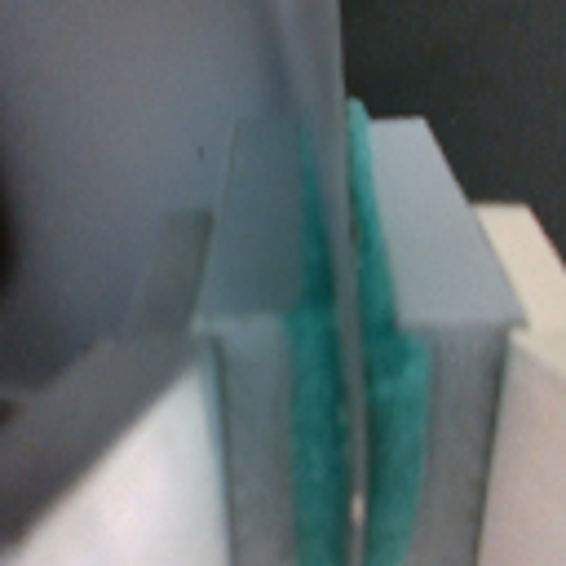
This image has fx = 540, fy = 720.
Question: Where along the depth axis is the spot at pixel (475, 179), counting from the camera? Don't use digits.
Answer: twenty centimetres

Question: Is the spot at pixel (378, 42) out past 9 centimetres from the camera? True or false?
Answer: true

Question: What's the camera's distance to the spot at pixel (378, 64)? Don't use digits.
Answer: eighteen centimetres

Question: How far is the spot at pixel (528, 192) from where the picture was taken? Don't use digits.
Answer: twenty centimetres

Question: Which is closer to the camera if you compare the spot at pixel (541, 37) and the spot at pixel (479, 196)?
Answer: the spot at pixel (541, 37)

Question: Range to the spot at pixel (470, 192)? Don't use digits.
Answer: twenty centimetres

